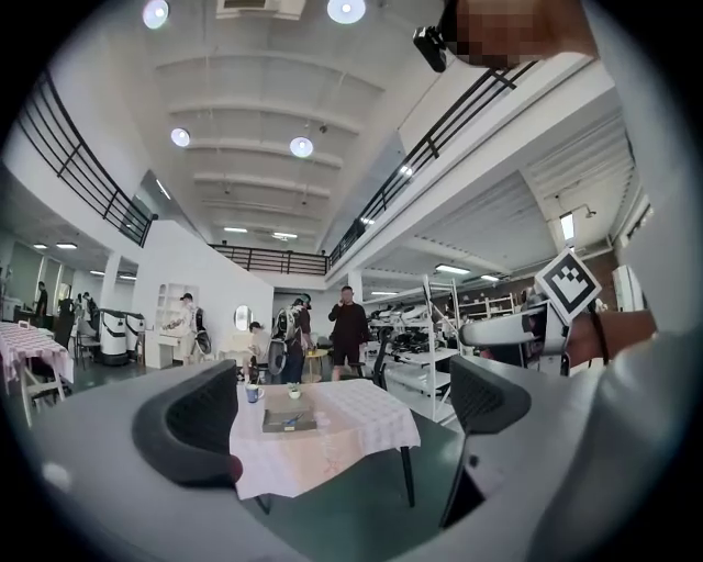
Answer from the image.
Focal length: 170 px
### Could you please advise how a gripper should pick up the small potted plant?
Grip the pot gently around its sides and keep it upright, avoiding the leaves.

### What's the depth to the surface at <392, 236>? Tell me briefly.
About 2.43 m from the camera.

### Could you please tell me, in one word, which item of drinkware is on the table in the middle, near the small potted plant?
Mug

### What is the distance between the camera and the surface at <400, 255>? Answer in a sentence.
The depth is 3.77 m.

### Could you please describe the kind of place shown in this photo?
It is a large indoor workspace with a high ceiling and upper-level railings.

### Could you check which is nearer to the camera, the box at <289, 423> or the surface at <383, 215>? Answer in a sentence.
It's the box at <289, 423>.

